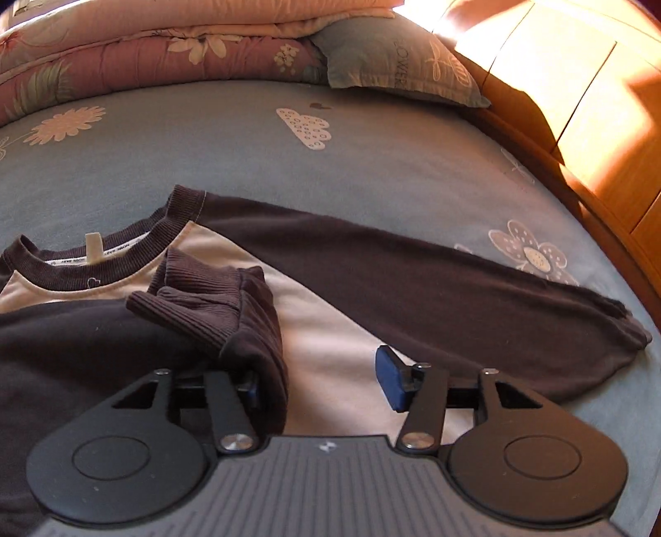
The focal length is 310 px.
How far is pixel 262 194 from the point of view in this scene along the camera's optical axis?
27.2 centimetres

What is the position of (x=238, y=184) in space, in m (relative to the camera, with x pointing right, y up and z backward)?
(-0.084, 0.089, -0.275)

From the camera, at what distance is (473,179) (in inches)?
16.94

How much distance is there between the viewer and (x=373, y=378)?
17.5 centimetres

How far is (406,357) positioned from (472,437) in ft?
0.41

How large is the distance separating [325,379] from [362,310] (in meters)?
0.06

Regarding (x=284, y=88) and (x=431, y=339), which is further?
(x=284, y=88)

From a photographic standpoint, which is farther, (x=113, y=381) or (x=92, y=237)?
(x=92, y=237)

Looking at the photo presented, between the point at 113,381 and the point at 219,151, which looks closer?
the point at 113,381

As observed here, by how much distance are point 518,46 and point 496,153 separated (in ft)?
1.09

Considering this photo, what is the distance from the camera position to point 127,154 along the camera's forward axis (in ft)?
0.91

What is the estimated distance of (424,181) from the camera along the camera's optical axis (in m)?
0.37

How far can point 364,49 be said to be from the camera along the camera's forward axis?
476 mm

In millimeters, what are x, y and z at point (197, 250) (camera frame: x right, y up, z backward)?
(-91, 20, -202)

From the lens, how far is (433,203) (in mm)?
341

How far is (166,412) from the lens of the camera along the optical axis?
7.0cm

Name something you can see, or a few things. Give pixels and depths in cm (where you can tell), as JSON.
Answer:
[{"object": "folded floral quilt", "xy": [145, 54], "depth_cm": 38.4}, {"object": "blue-grey sheet", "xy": [248, 149], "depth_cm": 32.3}, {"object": "wooden headboard", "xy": [578, 103]}, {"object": "cream sweatshirt", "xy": [326, 318], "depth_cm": 19.6}, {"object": "pillow", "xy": [397, 54], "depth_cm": 48.7}]

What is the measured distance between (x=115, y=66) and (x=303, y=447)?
65.7 centimetres
